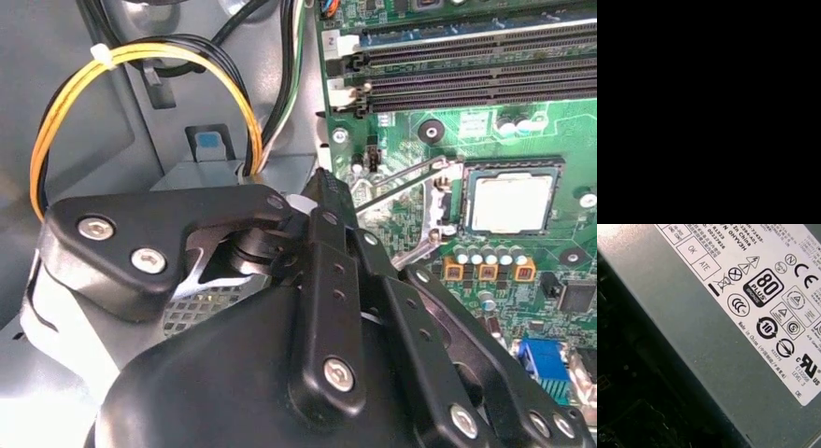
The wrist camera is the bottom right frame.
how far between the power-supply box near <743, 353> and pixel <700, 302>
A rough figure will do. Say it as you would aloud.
two centimetres

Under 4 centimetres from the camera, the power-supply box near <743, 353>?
nope

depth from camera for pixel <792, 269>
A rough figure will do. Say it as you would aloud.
eight centimetres

